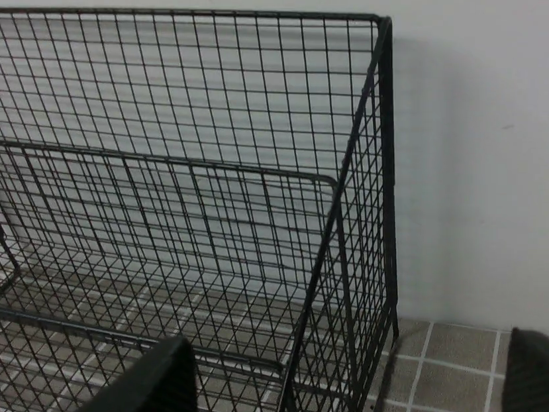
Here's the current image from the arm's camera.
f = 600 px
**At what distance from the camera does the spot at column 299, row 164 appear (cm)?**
Estimated at 40.4 cm.

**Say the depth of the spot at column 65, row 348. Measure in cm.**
About 50.9 cm.

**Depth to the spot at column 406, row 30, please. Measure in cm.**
I'd say 32.5 cm.

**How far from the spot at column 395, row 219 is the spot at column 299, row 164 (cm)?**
It comes to 7.5 cm.

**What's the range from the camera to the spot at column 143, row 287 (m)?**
That's 0.538 m.

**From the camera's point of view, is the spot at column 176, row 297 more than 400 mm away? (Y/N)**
Y.

